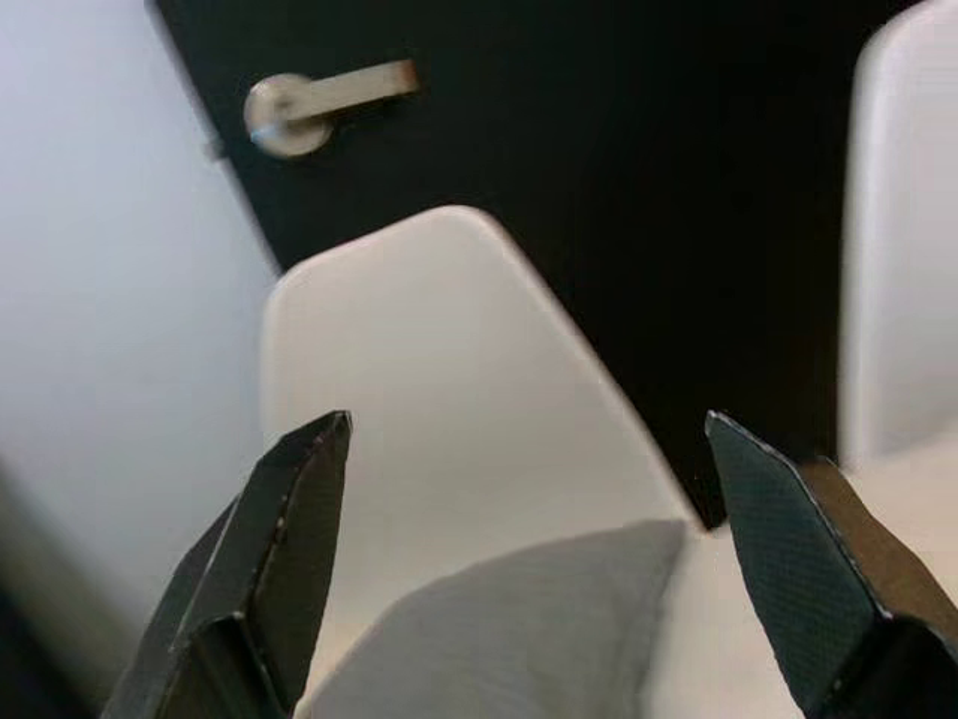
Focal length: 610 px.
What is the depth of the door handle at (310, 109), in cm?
53.6
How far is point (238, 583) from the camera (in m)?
0.069
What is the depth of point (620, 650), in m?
0.323
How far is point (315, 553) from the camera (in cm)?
8.5
